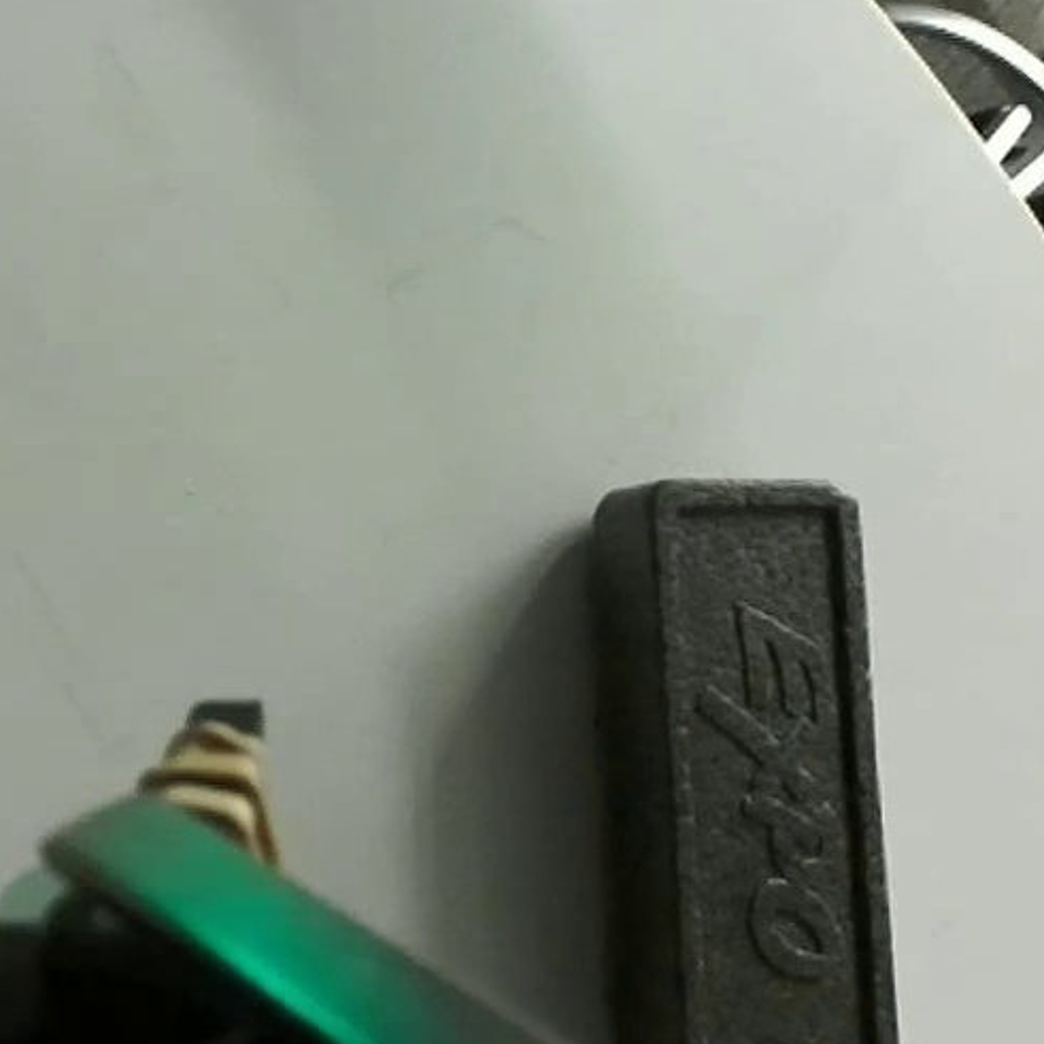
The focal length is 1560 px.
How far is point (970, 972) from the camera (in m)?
0.360
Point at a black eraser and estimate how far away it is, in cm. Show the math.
Position in the image: (760, 828)
Opposite edges: (606, 797), (876, 783)
Size in the image = sqrt((876 - 606)^2 + (797 - 783)^2) = 270 px
Physical size ≈ 5.6 cm
Depth = focal length * physical size / size in the image = 1560 * 5.6 / 270 = 32.4 cm
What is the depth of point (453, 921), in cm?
32.5
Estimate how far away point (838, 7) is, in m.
0.378
